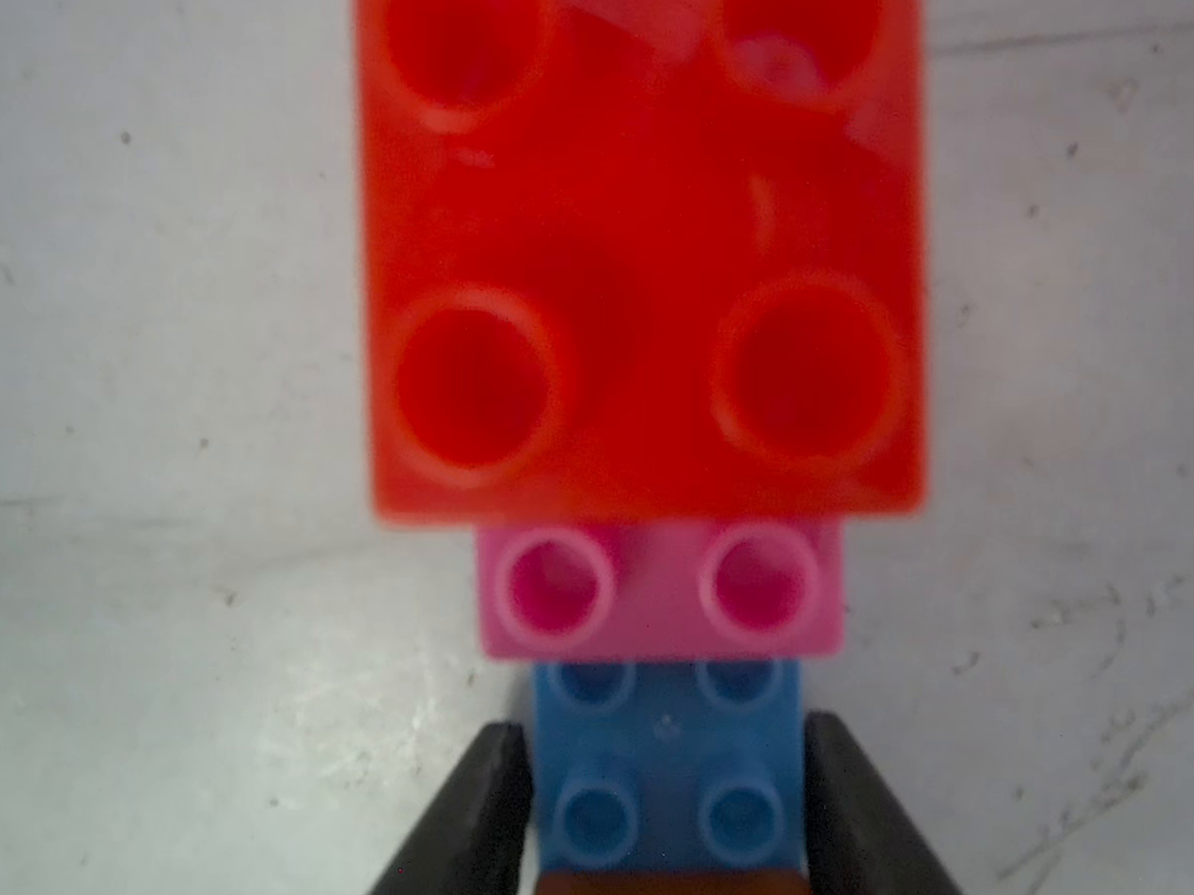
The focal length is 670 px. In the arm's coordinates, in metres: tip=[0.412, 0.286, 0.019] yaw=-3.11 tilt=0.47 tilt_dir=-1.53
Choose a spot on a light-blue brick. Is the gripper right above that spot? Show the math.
Light-blue brick: at (671, 773)
Going straight down, the gripper lands at: (661, 757)
Error right in the image ≈ 0.001 m
Error up in the image ≈ 0.008 m (measured in the arm's xy plane; from this camera angle, the point appears below the landing spot)
Image right, in the arm's axes = (cos(yaw), sin(yaw)) = (cos(-3.11), sin(-3.11)) = (-1.000, -0.032)
Image up, in the arm's axes = (-sin(yaw), cos(yaw)) = (0.032, -1.000)
Move = error right × image right + error up × image up = 0.001 × (-1.000, -0.032) + 0.008 × (0.032, -1.000) = (-0.001, -0.008) m
New position = tip + move = (0.412, 0.286) + (-0.001, -0.008) = (0.411, 0.278) m
Distance to move = √((-0.001)² + (-0.008)²) = 0.008 m
Lined up (within 0.02 m)? 0.008 < 0.02, so yes
